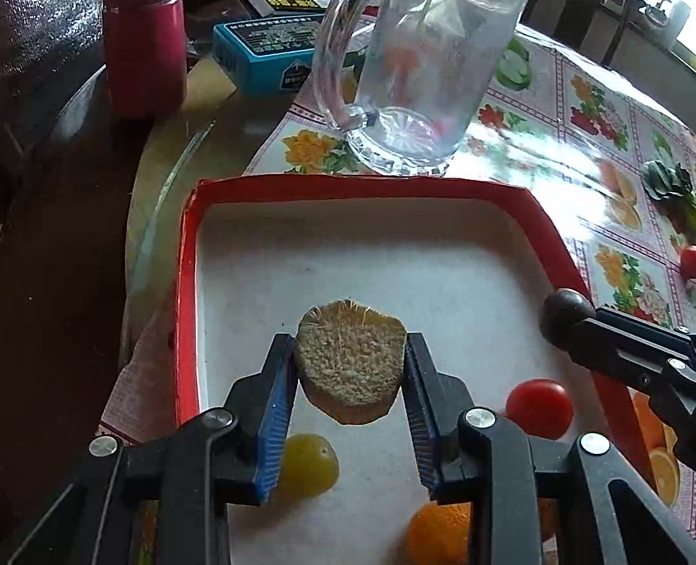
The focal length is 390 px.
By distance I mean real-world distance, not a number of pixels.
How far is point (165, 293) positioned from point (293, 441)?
0.098 meters

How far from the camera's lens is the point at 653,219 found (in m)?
0.307

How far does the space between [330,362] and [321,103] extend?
0.145 metres

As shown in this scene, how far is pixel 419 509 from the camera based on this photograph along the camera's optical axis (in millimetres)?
145

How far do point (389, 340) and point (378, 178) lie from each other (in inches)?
4.54

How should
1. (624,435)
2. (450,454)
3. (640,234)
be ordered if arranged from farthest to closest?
(640,234), (624,435), (450,454)

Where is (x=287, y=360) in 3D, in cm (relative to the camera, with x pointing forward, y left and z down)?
(10.6, 1.7, 2.2)

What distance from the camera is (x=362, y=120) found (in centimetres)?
21.9

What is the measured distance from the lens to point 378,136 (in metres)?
0.232

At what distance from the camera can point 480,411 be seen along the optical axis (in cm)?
8.3

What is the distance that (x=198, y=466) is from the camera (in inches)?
2.65

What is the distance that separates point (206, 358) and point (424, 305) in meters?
0.110

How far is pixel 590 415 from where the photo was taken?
0.586 feet

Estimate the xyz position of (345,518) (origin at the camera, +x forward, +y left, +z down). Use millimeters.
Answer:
(139, 1, 97)

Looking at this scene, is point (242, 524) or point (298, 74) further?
point (298, 74)

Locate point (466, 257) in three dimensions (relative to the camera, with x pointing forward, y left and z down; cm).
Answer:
(22.2, -7.0, -1.4)

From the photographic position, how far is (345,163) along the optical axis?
25.0 cm

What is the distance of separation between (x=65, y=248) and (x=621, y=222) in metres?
0.444

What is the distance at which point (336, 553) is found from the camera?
0.129 metres

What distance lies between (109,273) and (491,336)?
0.730 ft

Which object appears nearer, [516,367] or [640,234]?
[516,367]

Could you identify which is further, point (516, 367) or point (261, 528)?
point (516, 367)

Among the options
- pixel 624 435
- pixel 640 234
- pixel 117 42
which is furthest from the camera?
pixel 640 234
